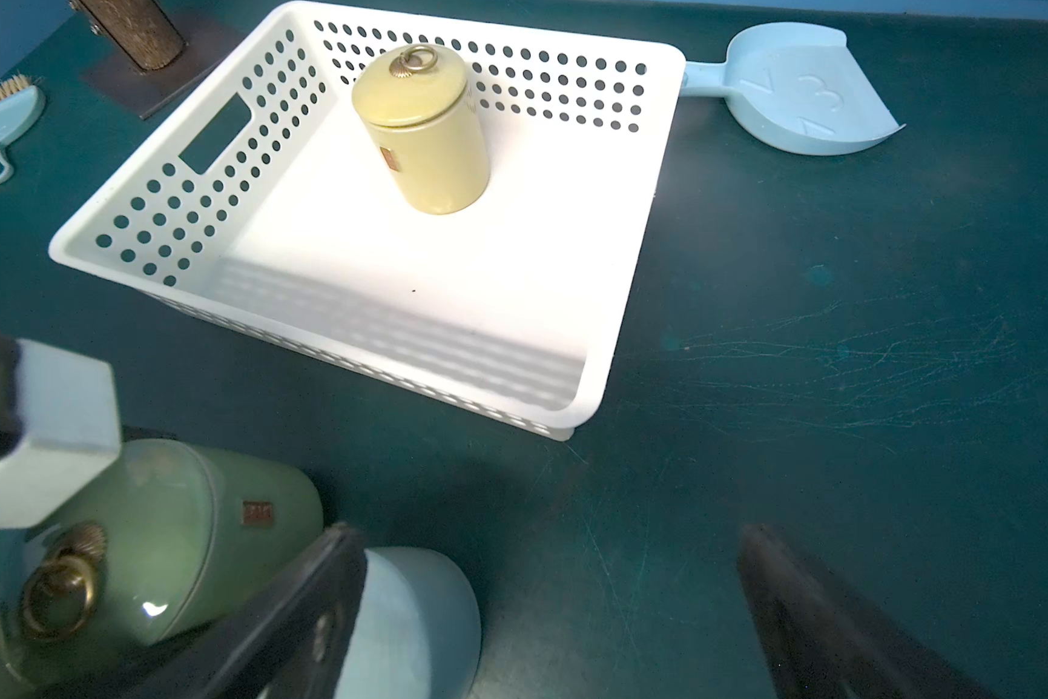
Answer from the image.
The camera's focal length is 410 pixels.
Q1. Measured horizontally, which is nearer the left border of the photo: the yellow tea canister at <424, 131> or the green canister at <169, 539>?
1: the green canister
2: the yellow tea canister
A1. 1

Q2. With a dark bar growing down from the image's top, would the yellow tea canister at <424, 131> stay uncovered longer than the green canister at <169, 539>?
1: yes
2: no
A2. 2

Q3. If a printed copy of the photo were rotated by 180 degrees once, where would the green canister at <169, 539> be, left or right?
1: right
2: left
A3. 1

Q4. Suppose the yellow tea canister at <424, 131> and the green canister at <169, 539> traded spots. Would the yellow tea canister at <424, 131> then be farther from the camera than the green canister at <169, 539>?
1: no
2: yes
A4. 1

Q5. Relative to the green canister at <169, 539>, does the yellow tea canister at <424, 131> belong to the foreground or the background of the shot?
1: the background
2: the foreground
A5. 1

